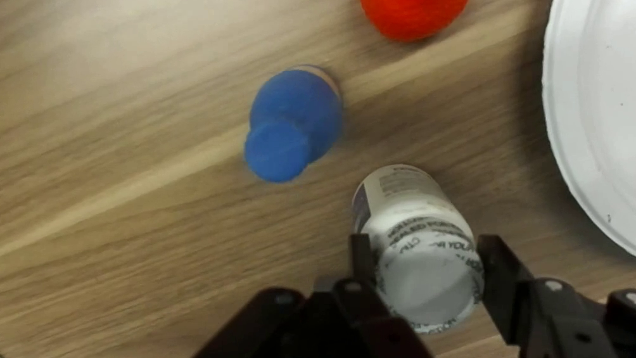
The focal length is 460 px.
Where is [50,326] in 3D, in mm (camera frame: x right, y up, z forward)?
(-152, -84, 269)

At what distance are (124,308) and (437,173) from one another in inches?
7.39

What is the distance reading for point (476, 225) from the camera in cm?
23.9

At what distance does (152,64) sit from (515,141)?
17.8 centimetres

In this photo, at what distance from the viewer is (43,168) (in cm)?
24.2

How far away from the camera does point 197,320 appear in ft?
0.866

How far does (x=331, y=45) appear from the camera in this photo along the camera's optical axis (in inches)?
8.56

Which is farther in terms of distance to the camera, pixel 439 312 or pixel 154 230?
pixel 154 230

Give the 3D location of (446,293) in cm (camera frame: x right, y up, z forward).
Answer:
(4.4, -3.9, 15.4)

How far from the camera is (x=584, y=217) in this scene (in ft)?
0.767

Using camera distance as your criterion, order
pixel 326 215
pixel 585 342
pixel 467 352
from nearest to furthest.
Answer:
pixel 585 342 < pixel 326 215 < pixel 467 352

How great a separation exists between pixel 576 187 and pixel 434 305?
0.337ft

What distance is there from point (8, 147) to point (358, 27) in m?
0.182

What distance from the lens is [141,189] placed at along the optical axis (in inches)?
9.55

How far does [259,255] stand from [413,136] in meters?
0.102

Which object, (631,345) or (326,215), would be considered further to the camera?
(326,215)

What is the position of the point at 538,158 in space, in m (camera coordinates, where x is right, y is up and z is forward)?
(0.110, 0.010, 0.227)

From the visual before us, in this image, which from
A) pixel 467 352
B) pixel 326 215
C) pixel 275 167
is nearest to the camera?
pixel 275 167

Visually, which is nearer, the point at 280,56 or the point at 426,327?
the point at 426,327

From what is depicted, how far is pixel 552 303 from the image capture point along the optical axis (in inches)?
4.47

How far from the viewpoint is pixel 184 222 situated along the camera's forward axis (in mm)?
247

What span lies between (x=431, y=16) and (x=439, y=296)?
10.2cm

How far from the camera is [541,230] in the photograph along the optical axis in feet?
0.780
